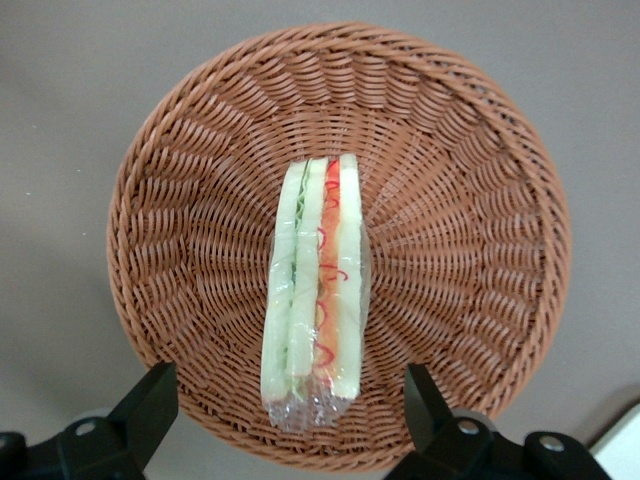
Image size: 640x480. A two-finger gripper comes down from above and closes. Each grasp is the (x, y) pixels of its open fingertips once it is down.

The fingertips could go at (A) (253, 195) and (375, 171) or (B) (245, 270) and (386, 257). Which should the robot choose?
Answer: B

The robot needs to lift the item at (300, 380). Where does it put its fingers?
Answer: [[251, 277], [381, 274]]

